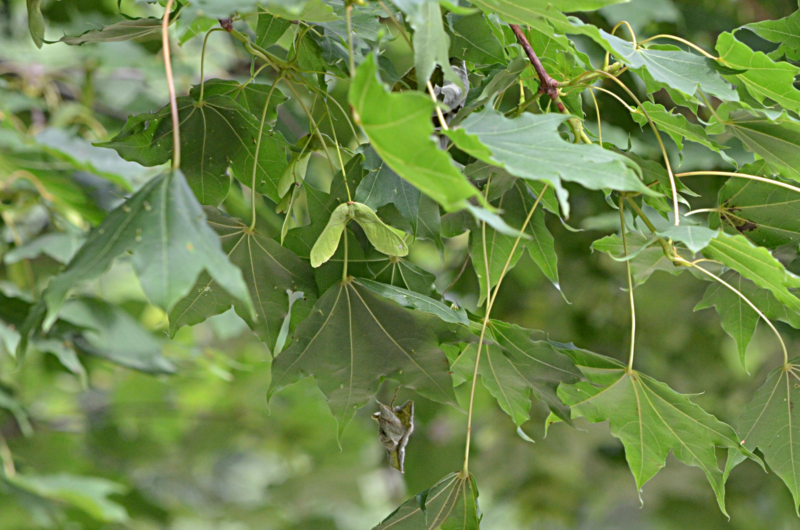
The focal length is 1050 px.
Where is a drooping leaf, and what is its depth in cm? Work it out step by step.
Position in the image: (153, 247)
Opposite edges: (54, 276), (215, 234)
Apparent span = sqrt((215 - 54)^2 + (276 - 234)^2) = 166 px
True span ≈ 8.0 cm
Depth = focal length * true span / apparent span = 1050 * 8.0 / 166 = 50.6 cm
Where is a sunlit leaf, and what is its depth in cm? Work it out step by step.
Position in the image: (545, 153)
Opposite edges: (452, 129), (654, 193)
Apparent span = sqrt((654 - 452)^2 + (193 - 129)^2) = 212 px
True span ≈ 10.3 cm
Depth = focal length * true span / apparent span = 1050 * 10.3 / 212 = 51.0 cm
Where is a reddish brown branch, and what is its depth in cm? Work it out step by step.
Position in the image: (539, 69)
Opposite edges: (514, 24), (563, 112)
Apparent span = sqrt((563 - 514)^2 + (112 - 24)^2) = 101 px
True span ≈ 5.8 cm
Depth = focal length * true span / apparent span = 1050 * 5.8 / 101 = 60.3 cm
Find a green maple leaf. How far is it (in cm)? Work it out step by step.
Position in the image: (357, 348)
Opposite edges: (275, 358), (467, 332)
Apparent span = sqrt((467 - 275)^2 + (358 - 332)^2) = 194 px
True span ≈ 11.8 cm
Depth = focal length * true span / apparent span = 1050 * 11.8 / 194 = 63.9 cm
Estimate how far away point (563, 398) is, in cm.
64.7
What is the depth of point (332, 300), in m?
0.64
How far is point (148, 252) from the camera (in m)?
0.50
